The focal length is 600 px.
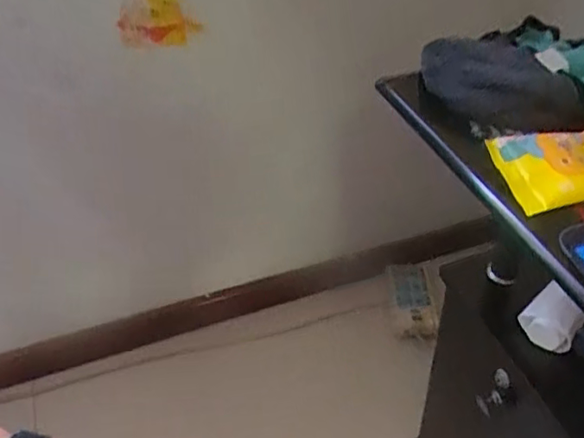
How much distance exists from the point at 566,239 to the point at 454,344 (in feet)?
1.321

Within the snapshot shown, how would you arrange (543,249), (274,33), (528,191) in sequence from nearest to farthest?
1. (543,249)
2. (528,191)
3. (274,33)

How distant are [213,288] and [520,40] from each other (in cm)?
84.4

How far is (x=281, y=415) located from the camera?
1224 mm

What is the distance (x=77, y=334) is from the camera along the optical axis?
120.6cm

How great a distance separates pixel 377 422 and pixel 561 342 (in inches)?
27.69

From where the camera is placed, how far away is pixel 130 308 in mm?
1238

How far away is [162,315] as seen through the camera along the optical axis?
1.248 meters

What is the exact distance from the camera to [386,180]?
1.218m

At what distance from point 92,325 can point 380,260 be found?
0.598m

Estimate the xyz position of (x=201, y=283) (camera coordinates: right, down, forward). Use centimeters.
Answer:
(-17.9, 13.0, 121.2)

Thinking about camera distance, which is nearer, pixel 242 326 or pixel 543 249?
pixel 543 249

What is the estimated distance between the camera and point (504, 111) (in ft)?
1.591

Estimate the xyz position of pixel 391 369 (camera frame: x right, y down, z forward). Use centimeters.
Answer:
(20.2, 30.4, 118.7)

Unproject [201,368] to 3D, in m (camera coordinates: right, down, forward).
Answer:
(-0.181, 0.302, 1.214)

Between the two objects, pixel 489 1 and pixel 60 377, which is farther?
pixel 60 377

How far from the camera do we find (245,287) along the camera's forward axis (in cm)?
124.0

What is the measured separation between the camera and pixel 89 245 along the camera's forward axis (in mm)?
1134

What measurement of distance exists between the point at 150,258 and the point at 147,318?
0.499 feet

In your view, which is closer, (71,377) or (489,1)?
(489,1)

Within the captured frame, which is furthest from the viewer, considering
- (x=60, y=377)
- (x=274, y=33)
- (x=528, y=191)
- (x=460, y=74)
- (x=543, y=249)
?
(x=60, y=377)

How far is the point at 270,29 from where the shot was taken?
2.046 ft

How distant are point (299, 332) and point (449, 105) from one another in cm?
80.6
